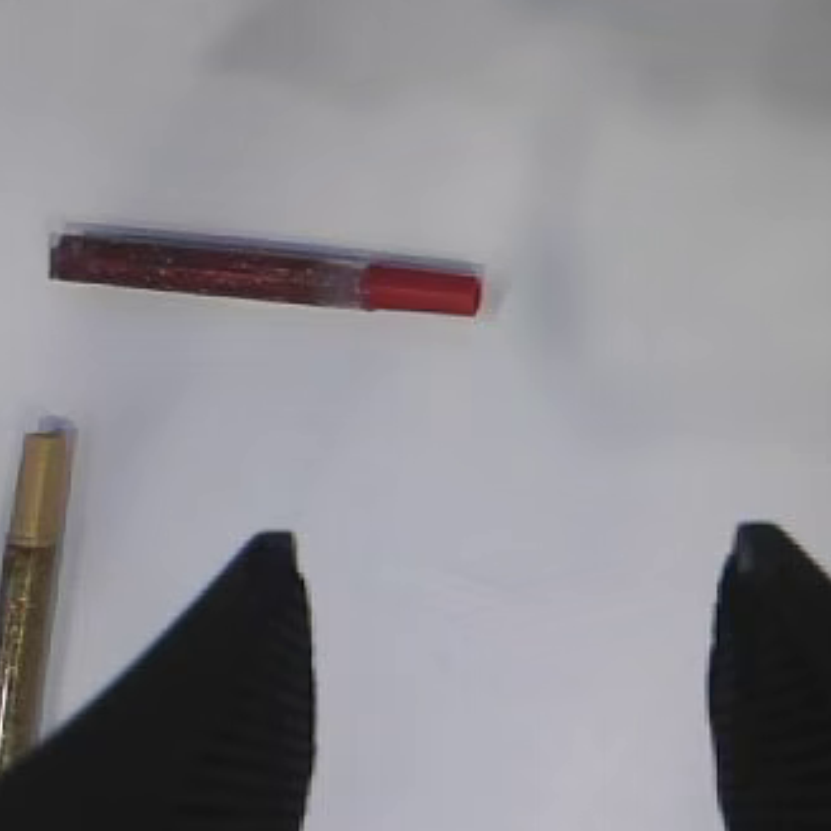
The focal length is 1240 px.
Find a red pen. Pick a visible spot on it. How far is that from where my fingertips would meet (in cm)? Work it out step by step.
Where the fingertips would meet: at (506, 565), depth: about 12.1 cm
Red pen: at (264, 272), depth: about 35.9 cm
Forward = object depth - fingertip depth = 35.9 - 12.1 = 23.8 cm
Right of the fingertips: about -7.2 cm
Down from the fingertips: about -3.5 cm
Total distance = sqrt(forward^2 + right^2 + down^2) = sqrt(23.8^2 + (-7.2)^2 + (-3.5)^2) = 25.1 cm
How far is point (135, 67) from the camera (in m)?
0.376
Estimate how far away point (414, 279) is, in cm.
35.1
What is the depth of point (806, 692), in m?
0.090
